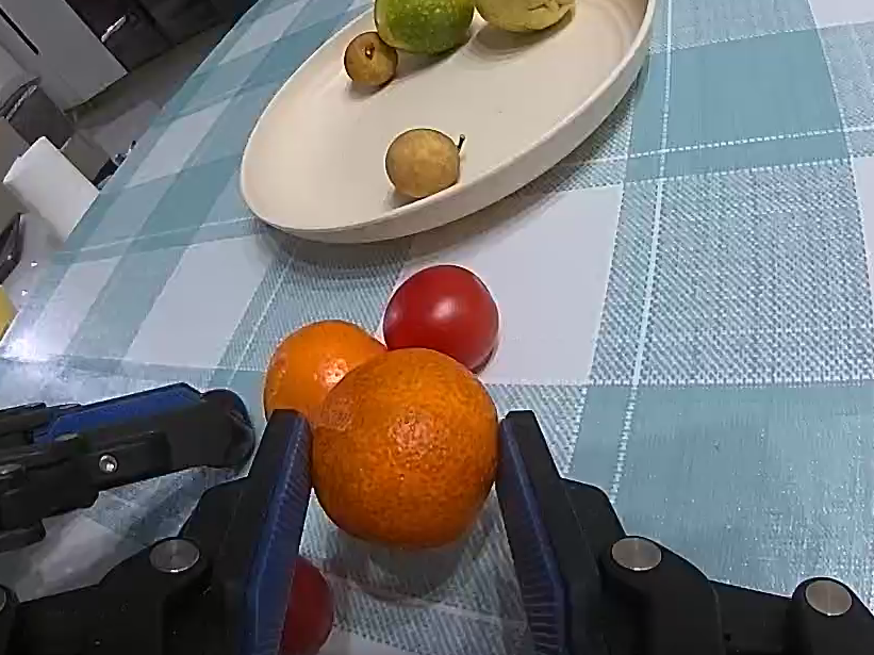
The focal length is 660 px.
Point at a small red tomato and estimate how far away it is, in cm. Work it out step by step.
Pixel: (444, 311)
Edge pixels: (391, 298), (498, 326)
Apparent size = sqrt((498 - 391)^2 + (326 - 298)^2) = 111 px
Physical size ≈ 3.0 cm
Distance = focal length * physical size / apparent size = 660 * 3.0 / 111 = 17.8 cm
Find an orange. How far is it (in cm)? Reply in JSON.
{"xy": [402, 441], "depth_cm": 11.2}
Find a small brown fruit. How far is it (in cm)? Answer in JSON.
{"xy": [373, 62], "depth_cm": 31.1}
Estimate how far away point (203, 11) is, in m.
2.41
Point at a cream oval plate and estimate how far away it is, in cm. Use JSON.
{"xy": [521, 100], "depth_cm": 25.3}
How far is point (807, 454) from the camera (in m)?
0.12
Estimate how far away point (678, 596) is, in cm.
6.6
